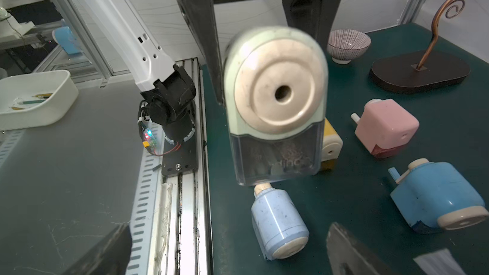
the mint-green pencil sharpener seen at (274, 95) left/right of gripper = right
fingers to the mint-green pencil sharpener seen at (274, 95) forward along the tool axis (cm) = 3
